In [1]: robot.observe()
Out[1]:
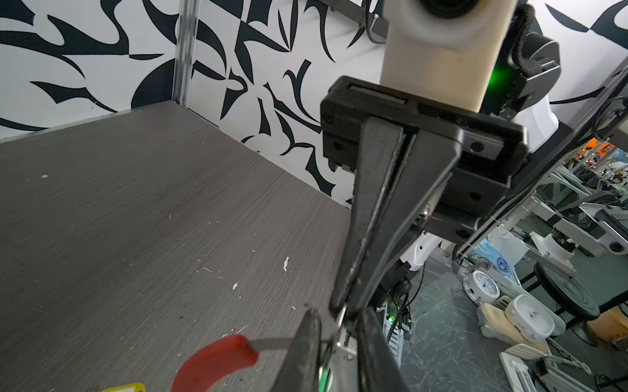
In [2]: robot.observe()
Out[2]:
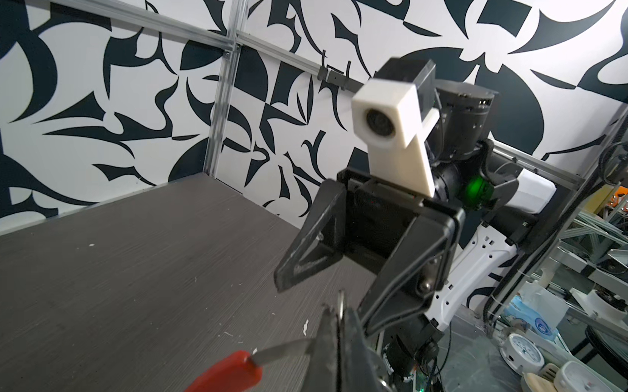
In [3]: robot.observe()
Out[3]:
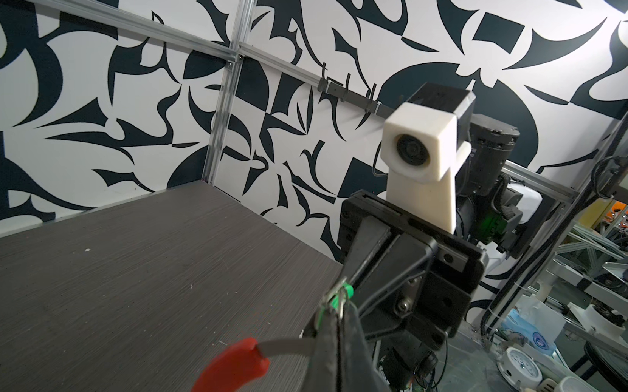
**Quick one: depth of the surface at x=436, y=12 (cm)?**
Measured from the camera, the surface at x=436, y=12 is 58.9 cm away.

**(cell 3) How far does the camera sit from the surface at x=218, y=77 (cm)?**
The z-distance from the camera to the surface at x=218, y=77 is 82.9 cm.

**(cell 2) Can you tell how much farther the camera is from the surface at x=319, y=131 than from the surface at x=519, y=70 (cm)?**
Relative to the surface at x=519, y=70, the surface at x=319, y=131 is further back by 24.1 cm.

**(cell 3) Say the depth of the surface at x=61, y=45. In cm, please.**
The camera sees the surface at x=61, y=45 at a depth of 49.3 cm.

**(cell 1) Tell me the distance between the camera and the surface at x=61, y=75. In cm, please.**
The estimated depth of the surface at x=61, y=75 from the camera is 57.6 cm.

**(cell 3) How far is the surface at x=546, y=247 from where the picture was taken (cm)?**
The z-distance from the camera to the surface at x=546, y=247 is 58.9 cm.

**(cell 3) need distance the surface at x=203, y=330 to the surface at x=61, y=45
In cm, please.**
The real-world distance between the surface at x=203, y=330 and the surface at x=61, y=45 is approximately 55.0 cm.

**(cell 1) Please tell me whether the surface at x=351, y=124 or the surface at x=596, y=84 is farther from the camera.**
Between the surface at x=351, y=124 and the surface at x=596, y=84, the one lying at greater depth is the surface at x=596, y=84.

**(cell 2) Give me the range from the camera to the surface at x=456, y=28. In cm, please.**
The surface at x=456, y=28 has a depth from the camera of 56.9 cm.

